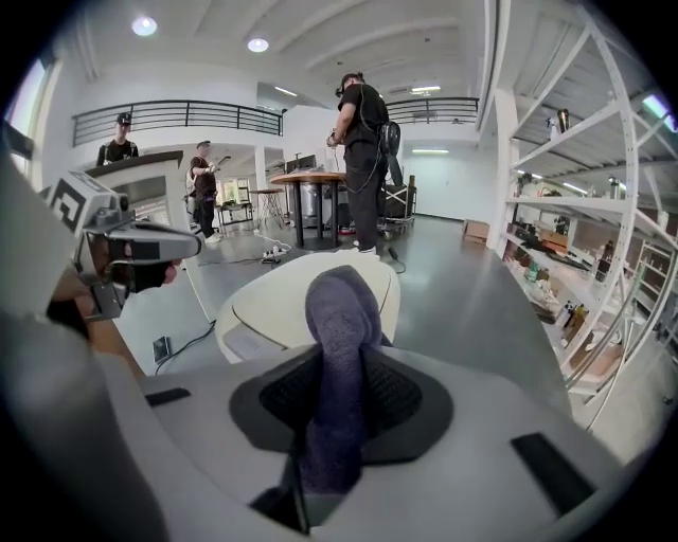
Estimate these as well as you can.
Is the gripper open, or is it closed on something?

The gripper is closed on a piece of fabric.

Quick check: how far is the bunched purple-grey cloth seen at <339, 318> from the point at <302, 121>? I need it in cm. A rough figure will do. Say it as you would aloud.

five hundred sixty-four centimetres

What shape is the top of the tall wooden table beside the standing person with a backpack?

Round

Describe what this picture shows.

A gripper holds a purple-grey cloth over a pale surface in a large white workshop, with people standing in the background and metal shelves on the right.

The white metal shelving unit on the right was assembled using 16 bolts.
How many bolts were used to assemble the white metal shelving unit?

16 bolts

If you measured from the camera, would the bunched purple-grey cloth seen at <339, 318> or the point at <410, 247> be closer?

the bunched purple-grey cloth seen at <339, 318>

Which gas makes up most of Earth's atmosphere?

Nitrogen

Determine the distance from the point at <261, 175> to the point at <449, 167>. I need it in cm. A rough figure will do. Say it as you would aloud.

five hundred ninety-nine centimetres

